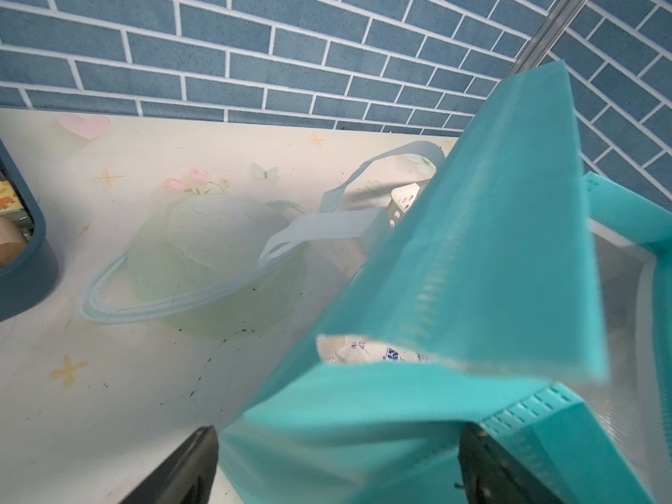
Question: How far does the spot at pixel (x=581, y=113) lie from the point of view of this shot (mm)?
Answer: 602 mm

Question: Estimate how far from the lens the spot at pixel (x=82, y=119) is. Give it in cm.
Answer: 37.9 cm

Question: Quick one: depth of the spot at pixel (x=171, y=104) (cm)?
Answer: 45.1 cm

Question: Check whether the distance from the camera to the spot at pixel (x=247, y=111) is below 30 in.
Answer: yes

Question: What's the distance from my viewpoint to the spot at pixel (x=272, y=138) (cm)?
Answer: 49.3 cm

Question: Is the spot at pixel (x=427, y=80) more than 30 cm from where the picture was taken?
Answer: yes

